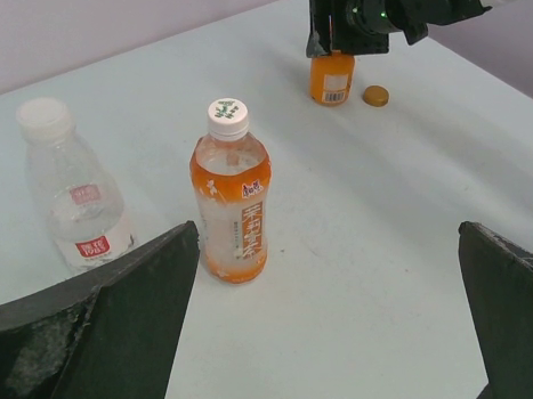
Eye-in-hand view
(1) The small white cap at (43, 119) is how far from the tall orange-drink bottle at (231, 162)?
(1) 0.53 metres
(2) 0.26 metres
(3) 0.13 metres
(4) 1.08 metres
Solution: (3) 0.13 metres
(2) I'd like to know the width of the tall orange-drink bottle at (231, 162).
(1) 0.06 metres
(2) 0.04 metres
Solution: (1) 0.06 metres
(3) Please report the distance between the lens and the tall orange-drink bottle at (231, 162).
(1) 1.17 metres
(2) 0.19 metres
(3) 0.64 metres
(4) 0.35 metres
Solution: (4) 0.35 metres
